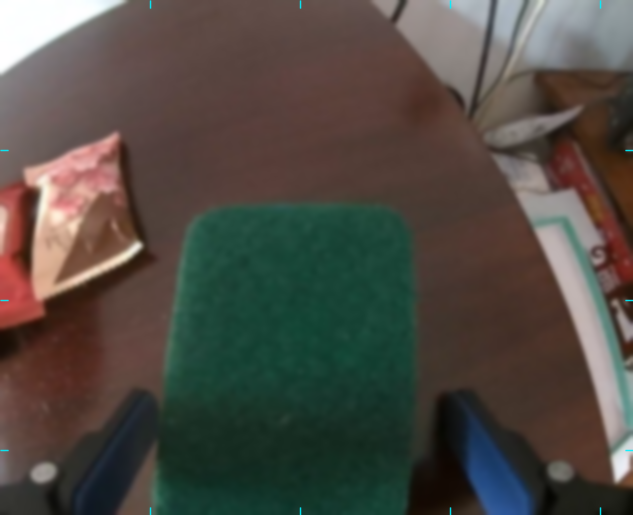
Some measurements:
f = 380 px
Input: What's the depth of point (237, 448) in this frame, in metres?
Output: 0.089 m
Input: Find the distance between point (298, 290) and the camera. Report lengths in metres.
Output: 0.105 m
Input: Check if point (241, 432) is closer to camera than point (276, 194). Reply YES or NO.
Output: YES
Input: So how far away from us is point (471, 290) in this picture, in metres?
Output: 0.132 m
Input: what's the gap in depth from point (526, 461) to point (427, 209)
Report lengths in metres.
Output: 0.076 m
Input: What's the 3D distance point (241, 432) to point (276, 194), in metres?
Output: 0.095 m
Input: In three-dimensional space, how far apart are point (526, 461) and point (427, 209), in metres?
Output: 0.101 m
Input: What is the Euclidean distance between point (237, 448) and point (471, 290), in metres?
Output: 0.097 m
